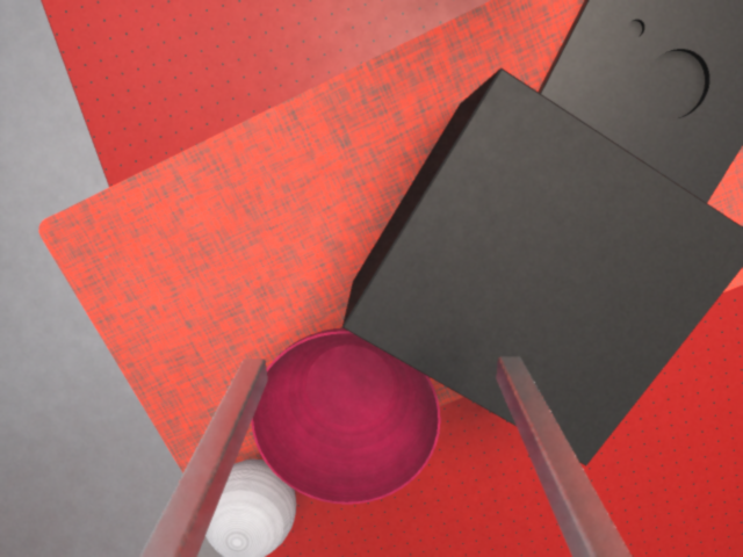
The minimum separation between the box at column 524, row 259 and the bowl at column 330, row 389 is 0.008 m.
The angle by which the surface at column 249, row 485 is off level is 64 deg.
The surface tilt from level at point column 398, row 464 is 69 deg.
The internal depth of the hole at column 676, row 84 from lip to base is 0.004 m.
